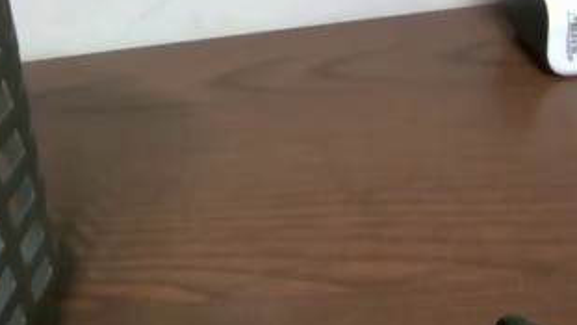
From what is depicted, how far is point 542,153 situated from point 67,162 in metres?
0.324

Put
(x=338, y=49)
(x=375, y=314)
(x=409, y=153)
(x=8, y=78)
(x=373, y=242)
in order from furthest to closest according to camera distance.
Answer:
(x=338, y=49) > (x=409, y=153) > (x=373, y=242) > (x=375, y=314) > (x=8, y=78)

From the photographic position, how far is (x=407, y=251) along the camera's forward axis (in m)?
0.343

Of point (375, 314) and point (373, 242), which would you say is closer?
point (375, 314)

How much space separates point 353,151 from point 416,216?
0.077 meters

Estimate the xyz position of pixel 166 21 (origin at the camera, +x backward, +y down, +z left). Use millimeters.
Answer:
(-592, -142, 123)

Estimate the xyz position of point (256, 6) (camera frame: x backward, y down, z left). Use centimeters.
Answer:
(-59.2, -15.4, 3.2)

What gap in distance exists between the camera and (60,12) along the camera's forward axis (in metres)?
0.576

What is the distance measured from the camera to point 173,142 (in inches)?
17.65

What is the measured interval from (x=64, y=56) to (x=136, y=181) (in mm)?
262

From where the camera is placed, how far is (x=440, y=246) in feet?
1.135

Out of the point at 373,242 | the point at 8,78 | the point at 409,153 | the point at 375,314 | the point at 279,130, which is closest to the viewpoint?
the point at 8,78

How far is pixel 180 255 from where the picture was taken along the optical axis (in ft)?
1.141

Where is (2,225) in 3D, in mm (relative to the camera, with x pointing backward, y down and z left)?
(-224, 25, 113)

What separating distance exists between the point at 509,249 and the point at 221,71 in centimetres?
29.5

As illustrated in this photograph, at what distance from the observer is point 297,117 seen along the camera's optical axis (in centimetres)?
46.5

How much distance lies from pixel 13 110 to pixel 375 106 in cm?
29.8

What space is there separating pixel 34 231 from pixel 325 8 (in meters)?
0.418

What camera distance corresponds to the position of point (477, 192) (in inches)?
15.03

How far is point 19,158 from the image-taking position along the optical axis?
0.236 meters

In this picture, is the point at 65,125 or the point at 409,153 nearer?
the point at 409,153

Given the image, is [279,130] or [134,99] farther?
[134,99]

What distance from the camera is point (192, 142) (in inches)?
17.60
